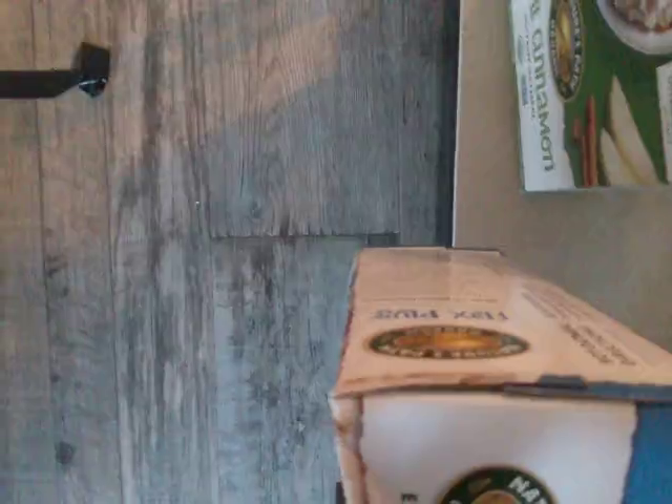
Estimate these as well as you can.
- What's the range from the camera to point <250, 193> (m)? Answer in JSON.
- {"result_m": 0.44}
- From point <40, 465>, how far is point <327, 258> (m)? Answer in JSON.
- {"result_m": 0.25}
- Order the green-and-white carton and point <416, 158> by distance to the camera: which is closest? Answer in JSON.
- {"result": "green-and-white carton"}
